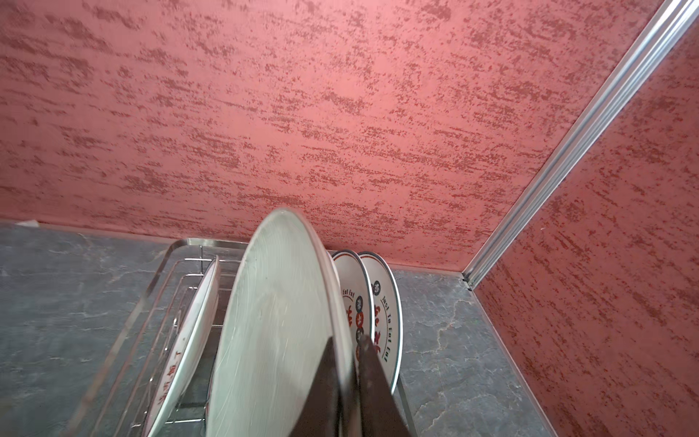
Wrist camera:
Say the depth of the surface at column 551, row 136. (in millimetres)
485 mm

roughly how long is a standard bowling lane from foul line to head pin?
60 feet, about 18.3 m

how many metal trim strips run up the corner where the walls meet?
There is one metal strip in the corner.

Report the depth value at the surface at column 560, row 67. (in millimetres)
407 mm

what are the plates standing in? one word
Rack

The spot at pixel column 272, row 332 is less than 200 mm from camera, true?
yep

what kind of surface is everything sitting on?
grey stone-look countertop

What's the range from the camera to the surface at column 537, row 161 in millimetres?
515 mm

